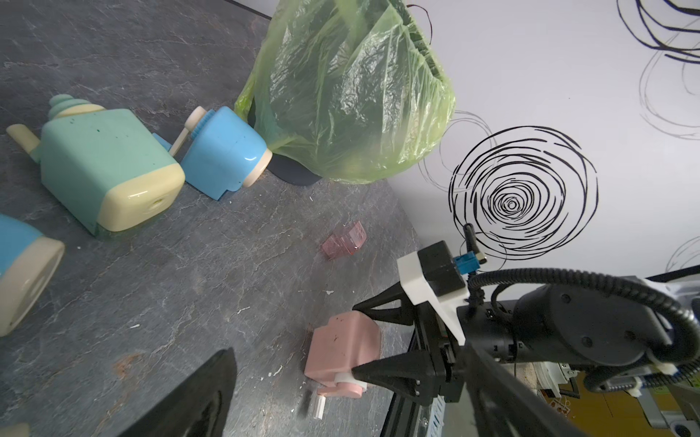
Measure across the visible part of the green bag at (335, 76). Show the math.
Real size ≈ 21.5 cm
Endpoints: (262, 45), (447, 125)
Size in pixels = √((447 - 262)² + (125 - 45)²) = 202 px
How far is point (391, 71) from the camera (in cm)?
22.4
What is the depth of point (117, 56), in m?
0.271
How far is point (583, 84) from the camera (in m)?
0.506
